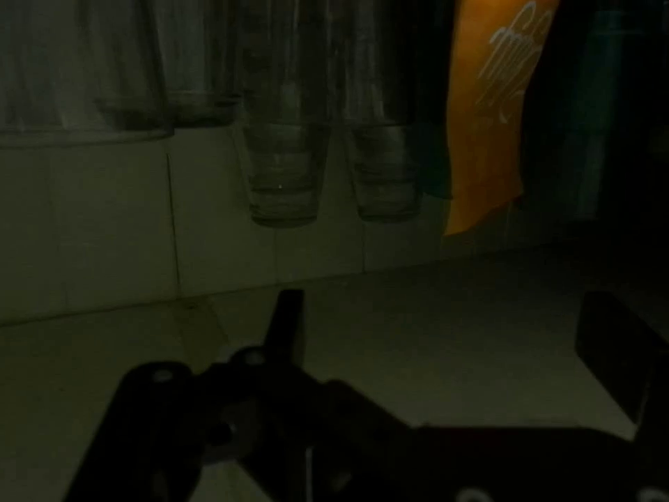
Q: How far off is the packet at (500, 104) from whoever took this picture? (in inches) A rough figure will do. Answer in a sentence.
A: The packet at (500, 104) sits about 12 in away.
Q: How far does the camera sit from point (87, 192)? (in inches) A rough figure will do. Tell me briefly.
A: Somewhere near 15 in.
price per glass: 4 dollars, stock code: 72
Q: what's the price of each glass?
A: each glass costs 4 dollars.
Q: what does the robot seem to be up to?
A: maybe reaching toward the items ahead
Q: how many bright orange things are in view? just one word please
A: one
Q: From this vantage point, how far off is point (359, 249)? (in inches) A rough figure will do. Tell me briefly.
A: Around 18 in.
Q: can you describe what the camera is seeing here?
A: it's a very dim view of a pale surface with a tiled-looking wall behind it. several clear glasses or cups and a bright orange item with white writing show along the top. dark gripper parts fill the bottom of the frame.
